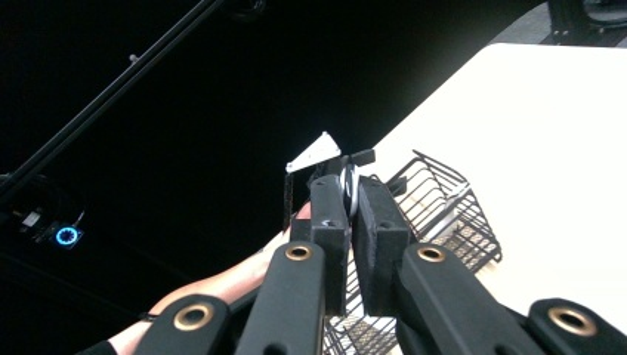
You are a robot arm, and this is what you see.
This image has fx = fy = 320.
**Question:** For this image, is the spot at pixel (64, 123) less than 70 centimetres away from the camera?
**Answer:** No.

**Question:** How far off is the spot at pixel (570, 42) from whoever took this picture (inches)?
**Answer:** 51.4 inches.

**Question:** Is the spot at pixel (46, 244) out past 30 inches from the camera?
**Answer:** Yes.

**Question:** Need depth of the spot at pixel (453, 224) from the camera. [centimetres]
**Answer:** 37.7 centimetres.

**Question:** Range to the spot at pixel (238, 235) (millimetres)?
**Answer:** 1371 millimetres.

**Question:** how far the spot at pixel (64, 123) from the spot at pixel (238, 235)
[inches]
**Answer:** 28.7 inches.

